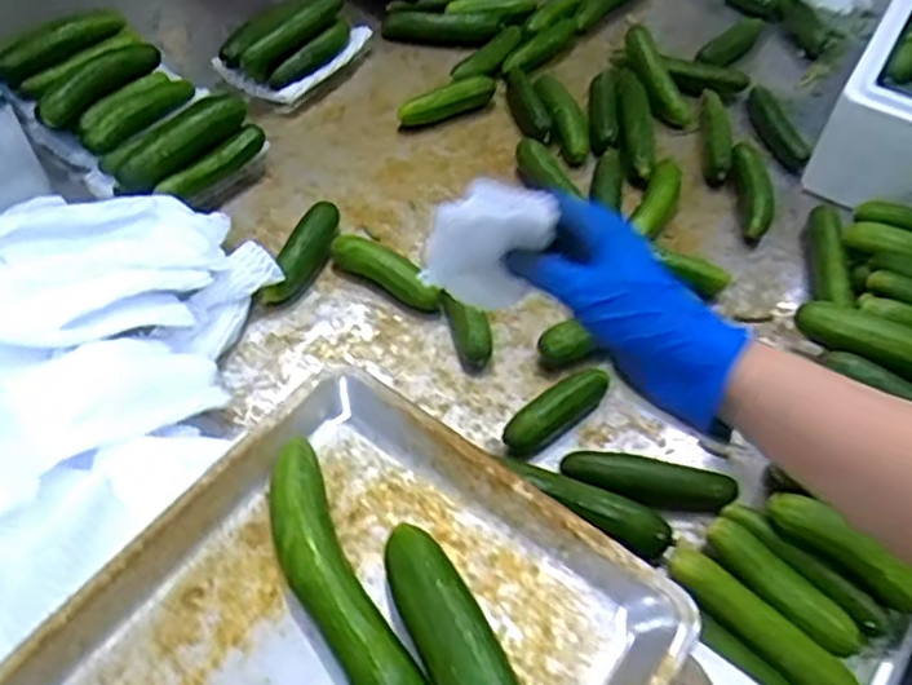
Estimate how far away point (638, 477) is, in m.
0.593
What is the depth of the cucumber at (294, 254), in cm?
73.1
